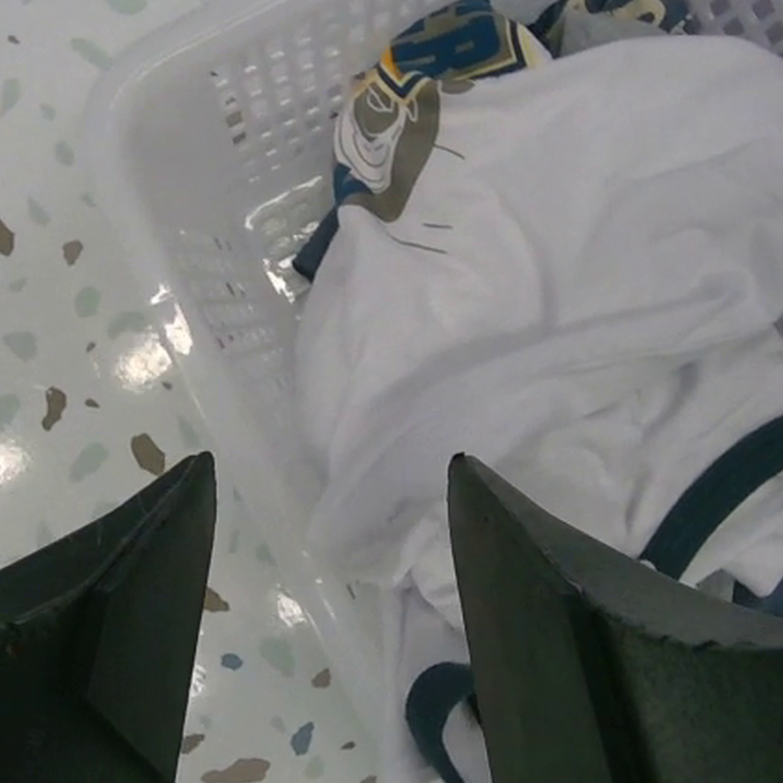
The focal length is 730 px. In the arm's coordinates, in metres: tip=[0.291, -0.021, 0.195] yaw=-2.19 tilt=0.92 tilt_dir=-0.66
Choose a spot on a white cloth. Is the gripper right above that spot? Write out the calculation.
White cloth: pixel (628, 204)
Going straight down, the gripper lands at: (320, 453)
Error right in the picture ≈ 0.101 m
Error up in the picture ≈ 0.082 m
Picture right, in the arm's axes = (cos(yaw), sin(yaw)) = (cos(-2.19), sin(-2.19)) = (-0.580, -0.814)
Picture up, in the arm's axes = (-sin(yaw), cos(yaw)) = (0.814, -0.580)
Move = error right · picture right + error up · picture up = 0.101 · (-0.580, -0.814) + 0.082 · (0.814, -0.580) = (0.008, -0.130) m
New position = tip + move = (0.291, -0.021) + (0.008, -0.130) = (0.299, -0.151) m
Length of the move = √(0.008² + (-0.130)²) = 0.130 m
Lined up (within 0.02 m)? 0.130 ≥ 0.02, so no
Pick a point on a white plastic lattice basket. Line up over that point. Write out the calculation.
White plastic lattice basket: pixel (208, 117)
Going straight down, the gripper lands at: (320, 453)
Error right in the picture ≈ -0.039 m
Error up in the picture ≈ 0.117 m
Picture right, in the arm's axes = (cos(yaw), sin(yaw)) = (cos(-2.19), sin(-2.19)) = (-0.580, -0.814)
Picture up, in the arm's axes = (-sin(yaw), cos(yaw)) = (0.814, -0.580)
Move = error right · picture right + error up · picture up = -0.039 · (-0.580, -0.814) + 0.117 · (0.814, -0.580) = (0.118, -0.036) m
New position = tip + move = (0.291, -0.021) + (0.118, -0.036) = (0.409, -0.057) m
Length of the move = √(0.118² + (-0.036)²) = 0.123 m
Lined up before the move (within 0.02 m)? 0.123 ≥ 0.02, so no
